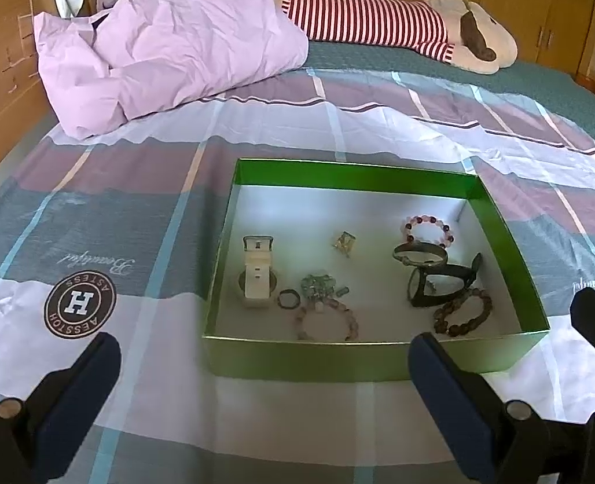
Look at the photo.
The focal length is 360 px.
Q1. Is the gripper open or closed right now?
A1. It's open

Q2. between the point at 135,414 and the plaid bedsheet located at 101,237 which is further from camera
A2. plaid bedsheet located at 101,237

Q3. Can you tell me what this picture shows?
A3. A green-sided box with a white bottom, holding bracelets, watches and other small accessories, sits on a striped and checked bedsheet between dark gripper fingers, with a pink cloth and a plush toy behind it.

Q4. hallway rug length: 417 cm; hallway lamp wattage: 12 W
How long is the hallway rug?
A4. 417 cm

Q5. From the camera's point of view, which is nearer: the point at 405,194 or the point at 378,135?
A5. point at 405,194

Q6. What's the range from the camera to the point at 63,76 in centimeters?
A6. 45.0

